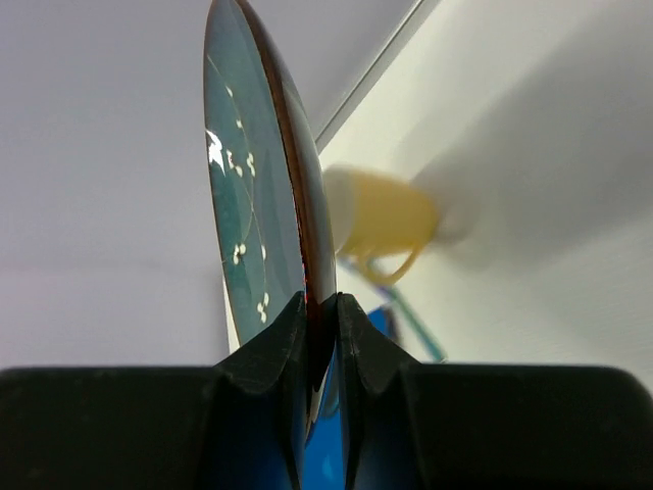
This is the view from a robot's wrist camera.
Between pixel column 533, row 195 and pixel column 650, row 167, which is further from where the shot was taken? Answer in JSON.
=> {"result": "pixel column 533, row 195"}
What is the distance between pixel column 179, row 275 and pixel column 650, row 167, measured point to point (inches)? A rough figure will do. Answer in JSON.
=> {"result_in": 35}
How far away does pixel column 457, row 352 sit from the point where this was shot (inches)? A rough figure will do. Answer in JSON.
=> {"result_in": 14}
